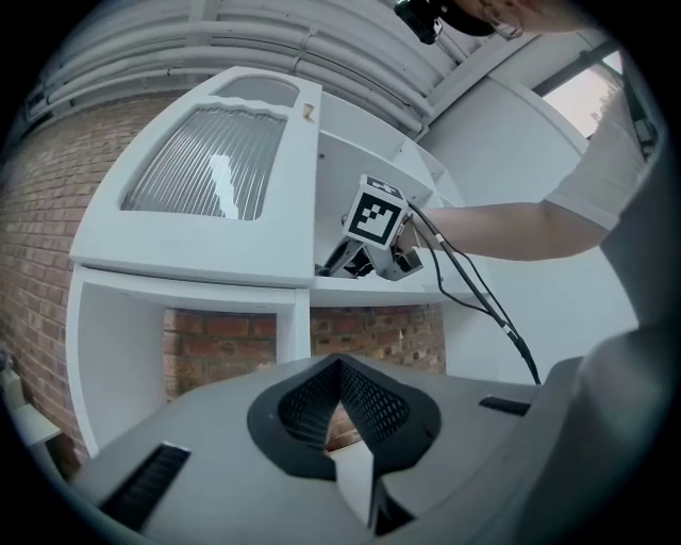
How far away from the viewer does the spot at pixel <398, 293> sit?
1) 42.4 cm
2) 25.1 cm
2
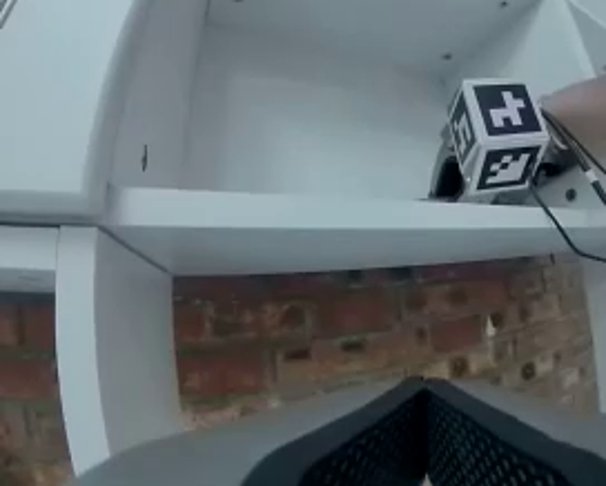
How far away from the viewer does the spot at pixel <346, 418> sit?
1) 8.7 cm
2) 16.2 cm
1
